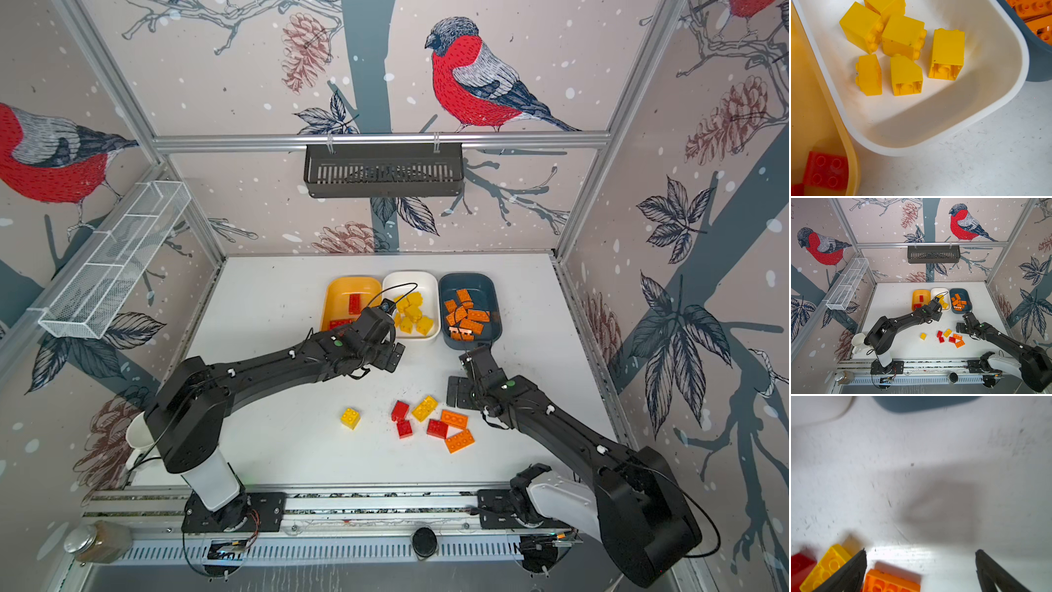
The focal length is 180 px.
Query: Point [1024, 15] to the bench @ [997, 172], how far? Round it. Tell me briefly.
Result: Looks like 17 centimetres.
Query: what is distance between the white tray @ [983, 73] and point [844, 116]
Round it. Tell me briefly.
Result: Roughly 15 centimetres in a straight line.
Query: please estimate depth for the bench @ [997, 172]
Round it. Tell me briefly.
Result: That's 20 centimetres.
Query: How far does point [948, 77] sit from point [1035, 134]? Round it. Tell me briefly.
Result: Approximately 11 centimetres.
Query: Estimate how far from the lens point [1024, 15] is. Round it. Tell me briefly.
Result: 25 centimetres, roughly.
